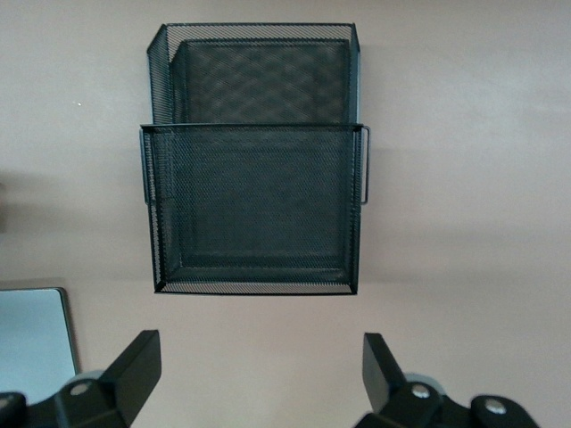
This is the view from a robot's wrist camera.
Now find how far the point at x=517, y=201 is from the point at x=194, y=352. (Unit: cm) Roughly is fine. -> 59 cm
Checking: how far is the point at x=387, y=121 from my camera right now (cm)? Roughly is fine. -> 52 cm
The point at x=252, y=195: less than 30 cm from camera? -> No
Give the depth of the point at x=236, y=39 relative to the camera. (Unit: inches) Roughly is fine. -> 20 in
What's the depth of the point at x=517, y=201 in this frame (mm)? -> 538 mm
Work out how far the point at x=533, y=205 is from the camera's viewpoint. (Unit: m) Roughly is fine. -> 0.54 m
